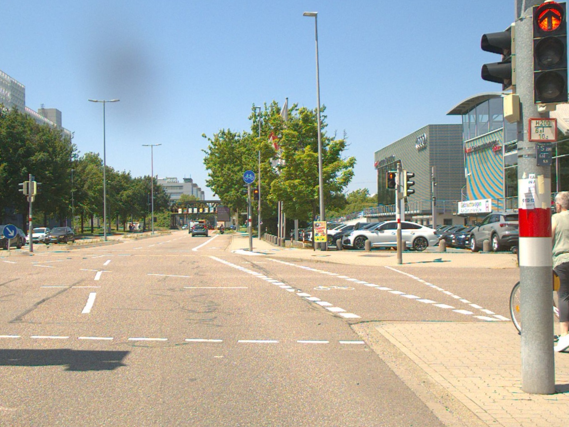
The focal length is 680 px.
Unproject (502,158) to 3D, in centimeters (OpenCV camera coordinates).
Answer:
(1755, -425, 5578)

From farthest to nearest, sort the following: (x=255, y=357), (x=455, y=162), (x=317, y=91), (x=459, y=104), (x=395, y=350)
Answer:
(x=455, y=162)
(x=459, y=104)
(x=317, y=91)
(x=395, y=350)
(x=255, y=357)

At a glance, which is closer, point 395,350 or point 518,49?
point 518,49

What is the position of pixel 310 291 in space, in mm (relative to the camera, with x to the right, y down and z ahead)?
(534, 1524, 13969)

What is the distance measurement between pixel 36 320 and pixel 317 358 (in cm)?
468

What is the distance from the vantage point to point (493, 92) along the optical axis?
55062 mm

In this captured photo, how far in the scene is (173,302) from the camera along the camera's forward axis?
39.6ft

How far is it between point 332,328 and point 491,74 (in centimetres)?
419

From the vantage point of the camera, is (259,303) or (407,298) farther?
(407,298)

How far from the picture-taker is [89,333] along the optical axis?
342 inches

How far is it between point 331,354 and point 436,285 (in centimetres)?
804

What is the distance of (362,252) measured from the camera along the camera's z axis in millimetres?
28219

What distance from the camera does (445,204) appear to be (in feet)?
251

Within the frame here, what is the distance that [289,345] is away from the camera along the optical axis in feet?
26.6

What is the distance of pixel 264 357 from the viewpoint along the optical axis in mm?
7451

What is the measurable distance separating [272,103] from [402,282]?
5108 cm

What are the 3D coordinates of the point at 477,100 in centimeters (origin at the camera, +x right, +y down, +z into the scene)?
(1707, -952, 6114)

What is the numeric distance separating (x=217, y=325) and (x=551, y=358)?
14.0ft

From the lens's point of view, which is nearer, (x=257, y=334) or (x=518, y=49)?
(x=518, y=49)

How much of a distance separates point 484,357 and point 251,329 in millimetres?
3133

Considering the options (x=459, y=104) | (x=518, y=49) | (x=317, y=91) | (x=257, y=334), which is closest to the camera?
(x=518, y=49)

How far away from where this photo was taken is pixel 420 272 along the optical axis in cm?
1908

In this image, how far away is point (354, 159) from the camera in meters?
33.0
